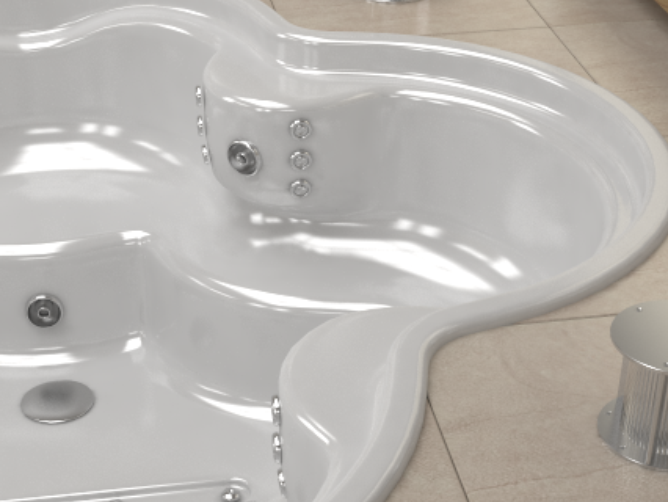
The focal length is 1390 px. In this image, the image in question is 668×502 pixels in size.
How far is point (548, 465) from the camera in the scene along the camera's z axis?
1541mm

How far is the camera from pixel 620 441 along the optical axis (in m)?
1.57

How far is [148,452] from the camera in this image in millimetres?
2584

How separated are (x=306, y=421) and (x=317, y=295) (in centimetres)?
92

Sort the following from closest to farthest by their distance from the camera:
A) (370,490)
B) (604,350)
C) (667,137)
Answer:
(370,490)
(604,350)
(667,137)

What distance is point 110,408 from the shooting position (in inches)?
107

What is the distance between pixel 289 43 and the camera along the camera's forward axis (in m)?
2.63

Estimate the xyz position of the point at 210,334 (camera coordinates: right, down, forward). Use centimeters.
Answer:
(-24, 16, 269)

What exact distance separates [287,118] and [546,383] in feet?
3.27

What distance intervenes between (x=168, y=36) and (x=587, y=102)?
0.94 meters

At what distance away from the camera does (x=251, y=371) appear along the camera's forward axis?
2.67 meters

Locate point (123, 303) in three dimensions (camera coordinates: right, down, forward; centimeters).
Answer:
(-44, 11, 286)

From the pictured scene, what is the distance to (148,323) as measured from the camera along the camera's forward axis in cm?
288

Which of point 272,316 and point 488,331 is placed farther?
point 272,316

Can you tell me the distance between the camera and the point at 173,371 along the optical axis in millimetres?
2791

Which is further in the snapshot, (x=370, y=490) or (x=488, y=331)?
(x=488, y=331)

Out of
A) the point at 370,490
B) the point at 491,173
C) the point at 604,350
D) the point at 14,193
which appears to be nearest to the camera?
the point at 370,490

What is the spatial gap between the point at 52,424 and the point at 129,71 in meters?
0.79

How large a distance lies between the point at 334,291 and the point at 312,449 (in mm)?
949

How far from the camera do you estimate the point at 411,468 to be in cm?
153

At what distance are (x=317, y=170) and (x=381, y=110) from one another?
0.16 meters

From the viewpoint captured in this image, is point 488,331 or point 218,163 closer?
point 488,331

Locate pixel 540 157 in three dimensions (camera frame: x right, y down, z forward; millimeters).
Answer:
(356, -159, 2448)
